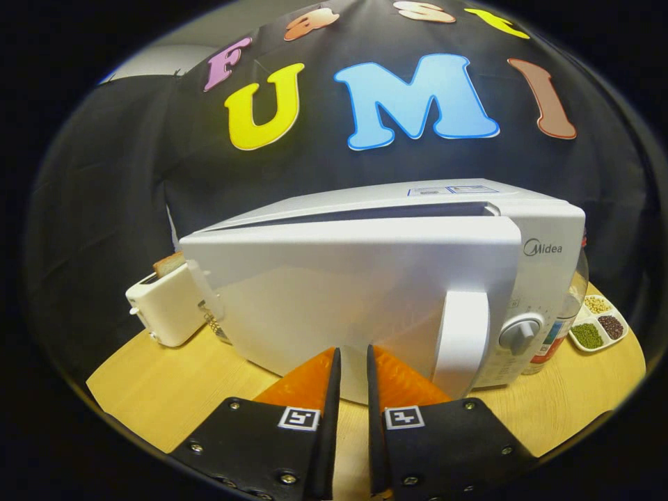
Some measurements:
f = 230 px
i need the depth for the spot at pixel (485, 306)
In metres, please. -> 0.085 m
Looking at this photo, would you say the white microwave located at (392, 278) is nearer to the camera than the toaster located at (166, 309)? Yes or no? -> yes
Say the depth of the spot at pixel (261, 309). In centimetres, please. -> 18.9 cm
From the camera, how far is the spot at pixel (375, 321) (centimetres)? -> 12.8 cm
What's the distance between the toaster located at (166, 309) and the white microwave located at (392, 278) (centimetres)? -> 47.7 cm
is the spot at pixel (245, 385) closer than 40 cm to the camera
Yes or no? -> yes
